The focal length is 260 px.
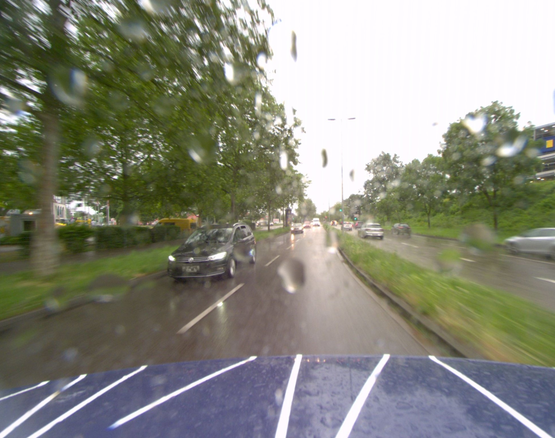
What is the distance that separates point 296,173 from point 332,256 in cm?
2771

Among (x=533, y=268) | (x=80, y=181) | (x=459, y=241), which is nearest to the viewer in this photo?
(x=533, y=268)

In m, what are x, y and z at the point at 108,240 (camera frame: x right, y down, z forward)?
(-11.43, 1.51, 18.78)

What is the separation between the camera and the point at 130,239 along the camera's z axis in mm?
20790

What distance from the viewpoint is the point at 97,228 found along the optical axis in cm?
1881

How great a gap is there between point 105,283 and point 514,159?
26.6 meters

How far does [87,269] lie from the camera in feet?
34.1

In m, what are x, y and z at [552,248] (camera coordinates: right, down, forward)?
(11.37, 1.22, 9.65)

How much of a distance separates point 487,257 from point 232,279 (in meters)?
12.2

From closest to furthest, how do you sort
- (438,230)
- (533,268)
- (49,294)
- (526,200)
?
(49,294) < (533,268) < (526,200) < (438,230)

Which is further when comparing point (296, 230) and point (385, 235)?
point (296, 230)

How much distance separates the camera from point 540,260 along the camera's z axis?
1025 centimetres

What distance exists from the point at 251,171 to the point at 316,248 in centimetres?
1084

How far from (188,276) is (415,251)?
488 inches

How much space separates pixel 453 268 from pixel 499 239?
51.5 feet

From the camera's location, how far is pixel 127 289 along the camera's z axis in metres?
7.18

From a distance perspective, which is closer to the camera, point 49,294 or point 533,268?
point 49,294

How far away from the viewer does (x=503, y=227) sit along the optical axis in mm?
25144

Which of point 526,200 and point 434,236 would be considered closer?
point 526,200

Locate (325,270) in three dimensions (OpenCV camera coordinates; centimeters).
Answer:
(172, 182, 894)

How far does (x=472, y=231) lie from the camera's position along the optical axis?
91.6 feet

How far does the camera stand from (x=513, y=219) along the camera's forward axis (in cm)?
2658

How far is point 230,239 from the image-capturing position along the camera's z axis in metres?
9.18
